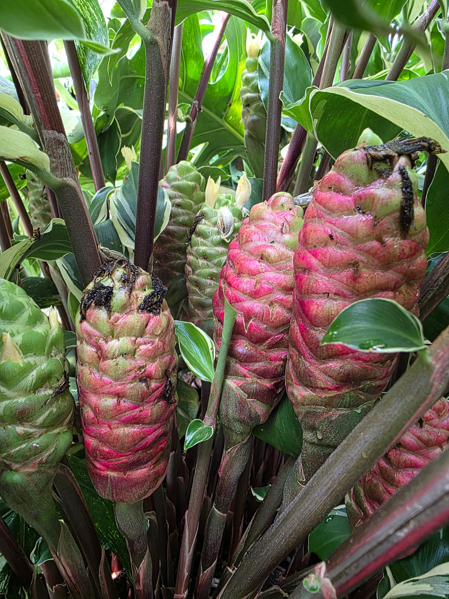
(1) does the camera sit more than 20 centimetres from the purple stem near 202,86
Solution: yes
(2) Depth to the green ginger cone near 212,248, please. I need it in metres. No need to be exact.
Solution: Approximately 0.30 metres.
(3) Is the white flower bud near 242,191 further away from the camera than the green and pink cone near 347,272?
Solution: yes
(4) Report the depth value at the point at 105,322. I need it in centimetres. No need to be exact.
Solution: Looks like 23 centimetres.
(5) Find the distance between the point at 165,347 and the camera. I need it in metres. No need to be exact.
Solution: About 0.24 metres.
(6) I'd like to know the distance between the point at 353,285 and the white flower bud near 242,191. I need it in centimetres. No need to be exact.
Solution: approx 13 centimetres
